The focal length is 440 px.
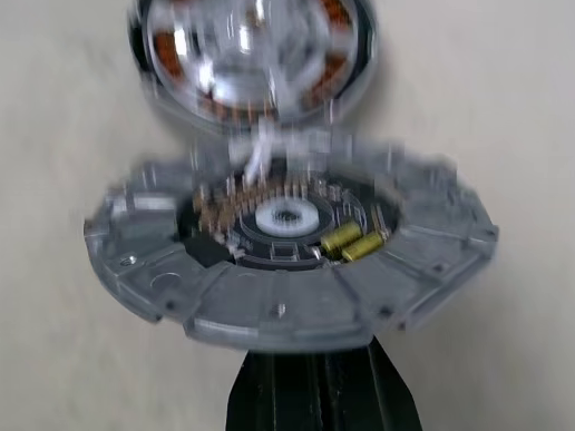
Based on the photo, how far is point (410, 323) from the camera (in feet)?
0.225

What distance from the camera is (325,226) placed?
0.104 metres

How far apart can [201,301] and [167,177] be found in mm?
46

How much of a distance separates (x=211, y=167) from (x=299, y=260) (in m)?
0.034

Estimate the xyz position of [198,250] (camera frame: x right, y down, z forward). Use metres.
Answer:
(-0.018, 0.007, 0.089)

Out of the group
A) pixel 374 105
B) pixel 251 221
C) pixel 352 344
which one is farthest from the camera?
pixel 374 105

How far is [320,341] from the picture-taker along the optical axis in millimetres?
62

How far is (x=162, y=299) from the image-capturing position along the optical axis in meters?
0.069

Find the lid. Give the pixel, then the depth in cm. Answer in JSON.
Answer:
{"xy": [240, 303], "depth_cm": 6.7}

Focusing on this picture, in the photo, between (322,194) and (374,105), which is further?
(374,105)

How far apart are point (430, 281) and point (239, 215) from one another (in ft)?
0.152

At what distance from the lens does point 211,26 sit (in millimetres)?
170

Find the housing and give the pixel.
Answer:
(257, 50)

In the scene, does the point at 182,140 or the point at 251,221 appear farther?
the point at 182,140

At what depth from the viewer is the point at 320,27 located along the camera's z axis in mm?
176

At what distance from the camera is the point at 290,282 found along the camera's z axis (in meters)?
0.073

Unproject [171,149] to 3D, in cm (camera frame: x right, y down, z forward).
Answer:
(-4.5, -2.5, 16.6)

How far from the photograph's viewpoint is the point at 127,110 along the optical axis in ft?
0.566

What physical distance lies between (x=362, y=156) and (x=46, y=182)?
0.121 meters
